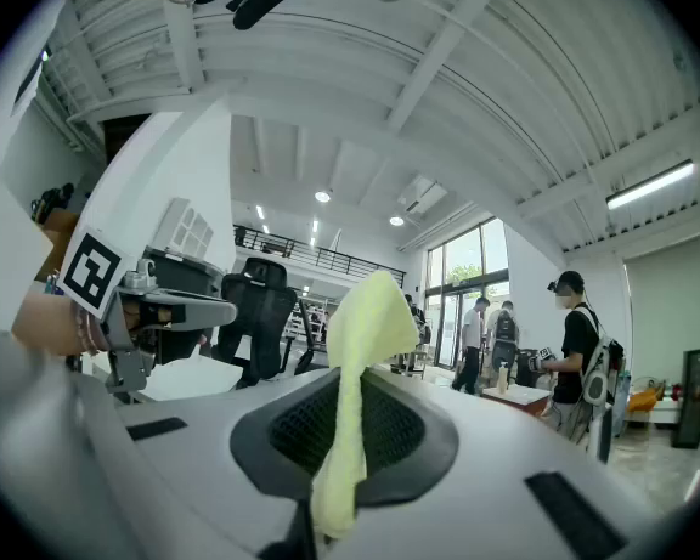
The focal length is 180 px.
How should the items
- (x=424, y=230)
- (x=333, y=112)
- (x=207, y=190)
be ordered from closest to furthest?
(x=333, y=112)
(x=207, y=190)
(x=424, y=230)

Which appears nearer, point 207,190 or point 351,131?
point 351,131

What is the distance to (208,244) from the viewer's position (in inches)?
106.04

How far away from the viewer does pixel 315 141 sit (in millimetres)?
4716

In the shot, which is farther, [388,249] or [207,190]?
[388,249]

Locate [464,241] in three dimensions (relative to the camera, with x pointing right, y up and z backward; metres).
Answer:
(3.773, 1.273, -5.366)

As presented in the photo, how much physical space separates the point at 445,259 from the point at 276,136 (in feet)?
22.75

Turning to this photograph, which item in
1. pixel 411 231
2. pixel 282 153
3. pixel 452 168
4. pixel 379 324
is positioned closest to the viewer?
pixel 379 324

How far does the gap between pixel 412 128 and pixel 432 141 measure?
0.712 feet

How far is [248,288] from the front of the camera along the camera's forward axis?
43.47 inches

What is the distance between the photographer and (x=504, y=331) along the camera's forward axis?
186.0 cm

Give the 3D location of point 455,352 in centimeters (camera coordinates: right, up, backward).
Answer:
(309.2, -216.2, -477.1)

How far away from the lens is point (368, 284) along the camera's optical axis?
0.11 meters

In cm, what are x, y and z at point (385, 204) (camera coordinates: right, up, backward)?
(136.6, 287.9, -661.9)

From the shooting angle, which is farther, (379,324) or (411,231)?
(411,231)

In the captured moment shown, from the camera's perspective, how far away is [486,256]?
4478 millimetres

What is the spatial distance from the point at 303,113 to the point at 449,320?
6111 mm

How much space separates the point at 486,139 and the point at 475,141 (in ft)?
0.35

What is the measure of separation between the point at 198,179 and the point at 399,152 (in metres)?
2.50

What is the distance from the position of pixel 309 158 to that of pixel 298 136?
873 mm

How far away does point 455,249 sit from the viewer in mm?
5727

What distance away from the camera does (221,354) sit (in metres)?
1.03

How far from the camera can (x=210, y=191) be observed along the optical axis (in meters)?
2.31
